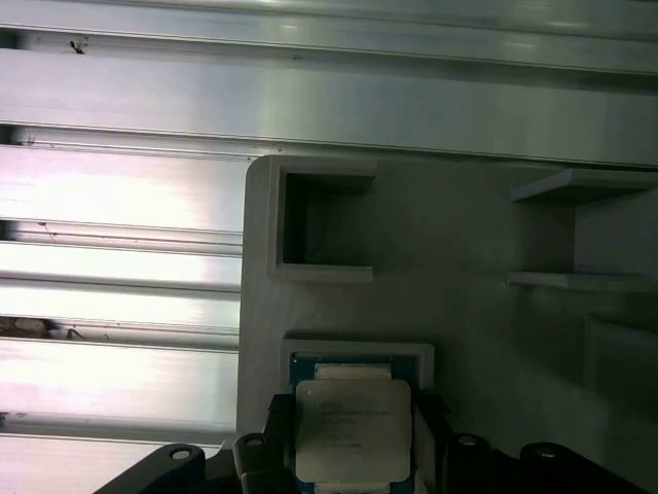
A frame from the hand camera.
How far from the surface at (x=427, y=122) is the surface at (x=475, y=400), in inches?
about 4.6 inches
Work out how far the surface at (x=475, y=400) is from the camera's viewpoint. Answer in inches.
about 6.5 inches
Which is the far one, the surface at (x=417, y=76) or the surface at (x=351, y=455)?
the surface at (x=417, y=76)
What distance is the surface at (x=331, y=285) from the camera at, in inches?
about 6.4 inches
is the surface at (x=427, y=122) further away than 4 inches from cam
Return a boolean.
true
